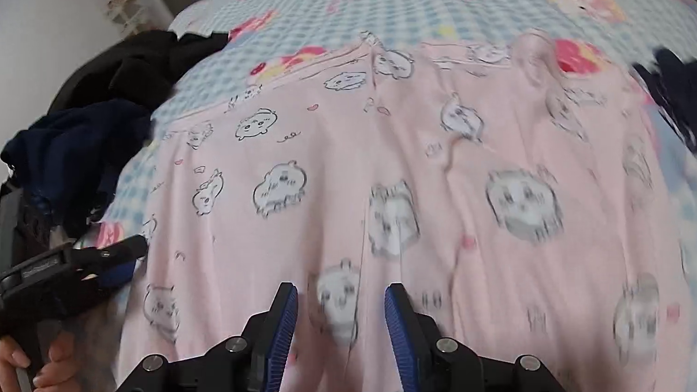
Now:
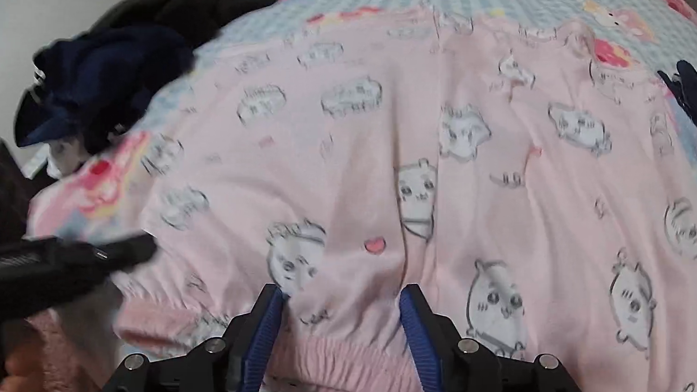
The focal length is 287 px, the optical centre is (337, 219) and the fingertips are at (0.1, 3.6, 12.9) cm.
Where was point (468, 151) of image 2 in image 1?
[398, 248]
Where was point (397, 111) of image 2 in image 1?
[324, 202]
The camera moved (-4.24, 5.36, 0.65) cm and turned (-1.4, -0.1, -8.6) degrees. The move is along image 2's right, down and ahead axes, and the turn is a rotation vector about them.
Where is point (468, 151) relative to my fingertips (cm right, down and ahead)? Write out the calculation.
Same point in image 1: (398, 248)
Lens distortion: too large to triangulate
Depth by eye ≈ 13.4 cm
Right of the camera ≈ 6.8 cm
Down from the camera ≈ -3.5 cm
Offset = (right, down, depth) − fingertips = (6.8, -3.5, 13.4) − (0.1, 3.6, 12.9) = (6.7, -7.1, 0.5) cm
Between the fingers? no
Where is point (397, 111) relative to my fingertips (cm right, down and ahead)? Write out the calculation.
Same point in image 1: (324, 202)
Lens distortion: too large to triangulate
Depth by eye ≈ 16.2 cm
Right of the camera ≈ 3.7 cm
Down from the camera ≈ -6.5 cm
Offset = (right, down, depth) − fingertips = (3.7, -6.5, 16.2) − (0.1, 3.6, 12.9) = (3.6, -10.1, 3.3) cm
Between the fingers? no
